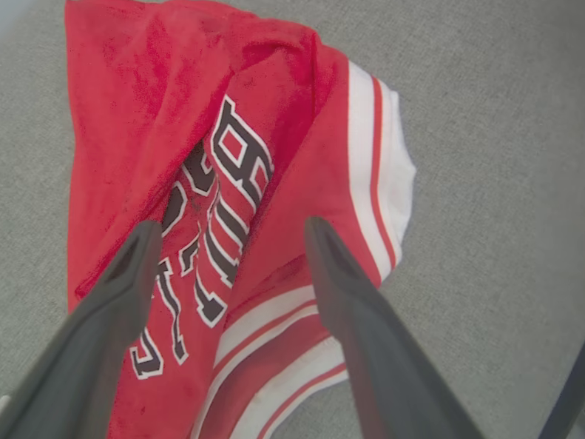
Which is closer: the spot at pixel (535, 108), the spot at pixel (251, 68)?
spot at pixel (251, 68)
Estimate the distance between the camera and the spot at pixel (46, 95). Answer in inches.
10
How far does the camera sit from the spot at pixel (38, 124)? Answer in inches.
10
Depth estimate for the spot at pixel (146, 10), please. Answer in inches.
10
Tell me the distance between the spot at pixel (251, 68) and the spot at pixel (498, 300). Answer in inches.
8
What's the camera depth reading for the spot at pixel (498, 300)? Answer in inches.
9
